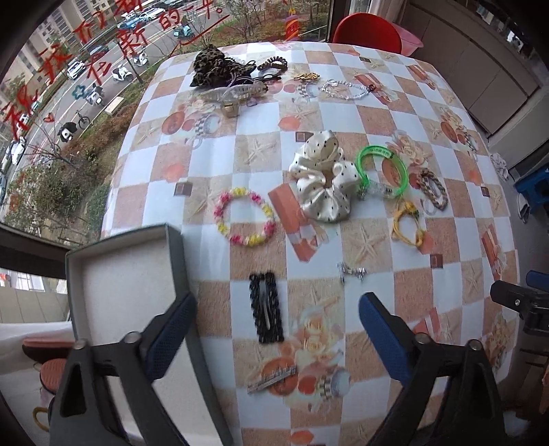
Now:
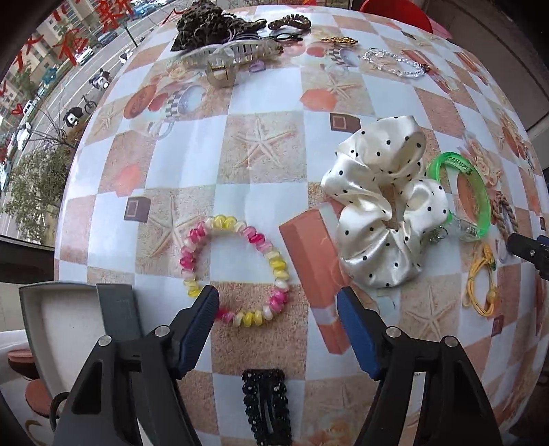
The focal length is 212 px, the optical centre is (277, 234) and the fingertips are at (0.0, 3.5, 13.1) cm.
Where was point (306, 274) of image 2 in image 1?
[282, 215]
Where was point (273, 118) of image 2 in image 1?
[262, 137]
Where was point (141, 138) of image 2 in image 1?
[180, 148]
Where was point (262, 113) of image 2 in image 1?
[256, 134]
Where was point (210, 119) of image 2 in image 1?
[225, 137]
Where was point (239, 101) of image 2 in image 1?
[242, 126]
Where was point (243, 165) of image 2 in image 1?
[247, 163]
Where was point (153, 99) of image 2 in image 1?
[184, 122]
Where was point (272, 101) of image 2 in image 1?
[261, 126]
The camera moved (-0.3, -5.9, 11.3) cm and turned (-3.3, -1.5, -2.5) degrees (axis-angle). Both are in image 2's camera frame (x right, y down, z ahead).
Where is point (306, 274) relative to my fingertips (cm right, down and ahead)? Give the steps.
In image 1: (282, 215)
Lens distortion: small
Without the rotation = (282, 215) rotated by (3.3, 1.5, 2.5) degrees = (289, 203)
Shift in y = 203 - 274 = -71 px
Pixels from centre = 203 - 234 = -31 px
Depth = (focal length * move down - pixels from centre * move ahead) / shift = (212 * (-5.9) - (-31) * 11.3) / (-71) = (-1250.8 - (-350.3)) / (-71) = -900.5 / (-71) = 12.7 cm
Right of the camera = (x - centre x) * depth / focal length = (306 - 277) * 12.7 / 212 = 1.7 cm
Down from the camera = (y - centre y) * depth / focal length = (274 - 234) * 12.7 / 212 = 2.4 cm
From the fingertips = (right, down, depth) - fingertips = (1.7, 2.4, 12.7) - (0.0, 3.5, 13.1) = (1.7, -1.1, -0.4) cm
Between the fingers? maybe
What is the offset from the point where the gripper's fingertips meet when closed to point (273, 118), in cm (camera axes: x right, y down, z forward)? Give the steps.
In image 1: (262, 137)
Lens distortion: too large to triangulate
Estimated depth ≈ 14.9 cm
Right of the camera ≈ -0.3 cm
Down from the camera ≈ -9.1 cm
From the fingertips = (right, down, depth) - fingertips = (-0.3, -9.1, 14.9) - (0.0, 3.5, 13.1) = (-0.3, -12.6, 1.8) cm
Between the fingers? no
